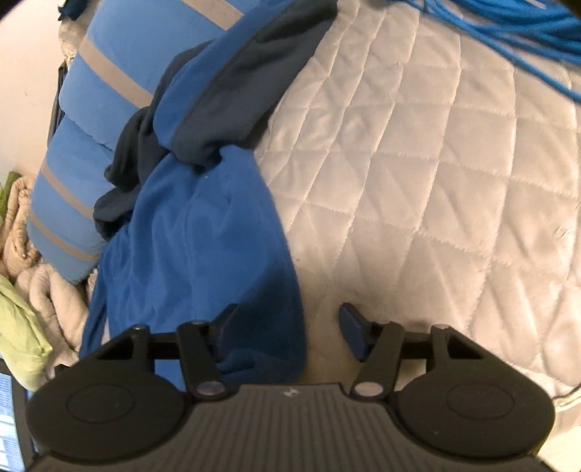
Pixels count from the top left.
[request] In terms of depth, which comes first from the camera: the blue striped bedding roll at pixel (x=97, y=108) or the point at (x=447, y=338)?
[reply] the point at (x=447, y=338)
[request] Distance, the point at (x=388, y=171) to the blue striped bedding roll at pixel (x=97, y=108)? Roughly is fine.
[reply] 56 cm
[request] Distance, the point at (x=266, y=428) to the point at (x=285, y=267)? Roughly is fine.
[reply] 14 cm
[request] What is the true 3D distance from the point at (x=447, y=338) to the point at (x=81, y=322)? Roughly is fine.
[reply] 102 cm
